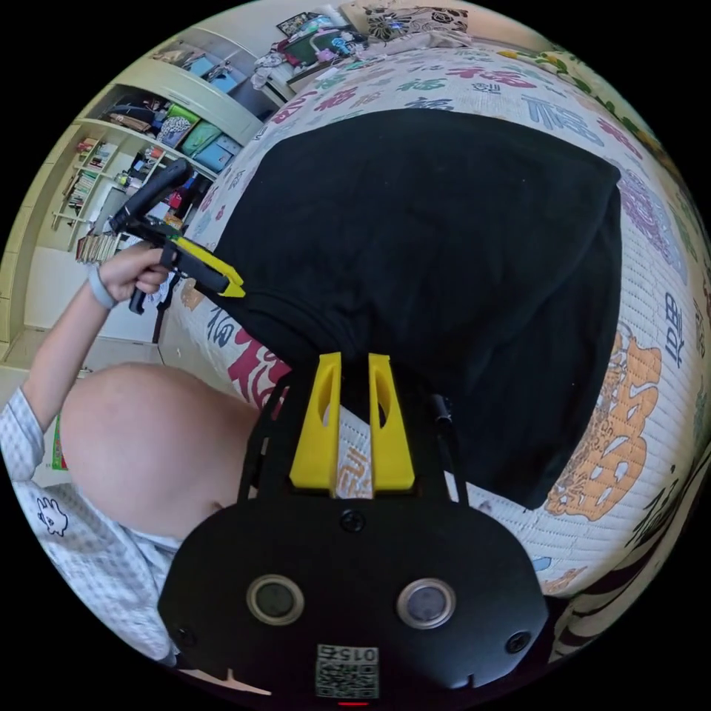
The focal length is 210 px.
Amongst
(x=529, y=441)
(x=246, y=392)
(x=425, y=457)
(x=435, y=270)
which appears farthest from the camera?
(x=246, y=392)

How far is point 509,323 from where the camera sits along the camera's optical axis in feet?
0.370

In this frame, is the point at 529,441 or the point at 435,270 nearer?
the point at 529,441

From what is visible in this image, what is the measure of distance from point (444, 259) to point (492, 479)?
6.39 inches

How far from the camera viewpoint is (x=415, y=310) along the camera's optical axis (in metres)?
0.146

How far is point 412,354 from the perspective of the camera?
148 mm

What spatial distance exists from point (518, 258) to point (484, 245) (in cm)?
2.7

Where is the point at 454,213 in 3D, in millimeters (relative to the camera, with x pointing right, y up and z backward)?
(78, 116, -129)

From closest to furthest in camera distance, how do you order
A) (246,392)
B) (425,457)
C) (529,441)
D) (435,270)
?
(425,457) < (529,441) < (435,270) < (246,392)

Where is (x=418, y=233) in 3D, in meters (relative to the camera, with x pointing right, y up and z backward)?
(0.051, 0.102, -0.145)

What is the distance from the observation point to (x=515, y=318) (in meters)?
0.111

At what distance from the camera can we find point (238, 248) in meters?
0.270

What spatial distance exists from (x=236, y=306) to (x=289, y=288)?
0.103m

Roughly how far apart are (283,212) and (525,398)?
32.4cm

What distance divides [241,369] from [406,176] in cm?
28.1

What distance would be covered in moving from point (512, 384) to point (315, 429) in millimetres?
124

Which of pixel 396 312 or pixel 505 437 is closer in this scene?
pixel 505 437

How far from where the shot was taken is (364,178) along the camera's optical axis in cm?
16.9

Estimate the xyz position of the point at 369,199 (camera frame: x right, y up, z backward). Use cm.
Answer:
(1.3, 15.6, -16.6)

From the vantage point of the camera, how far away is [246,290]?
0.239 meters

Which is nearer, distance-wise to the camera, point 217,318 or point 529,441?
point 529,441

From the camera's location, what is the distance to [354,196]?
0.175m

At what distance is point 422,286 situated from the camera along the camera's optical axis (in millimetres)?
145
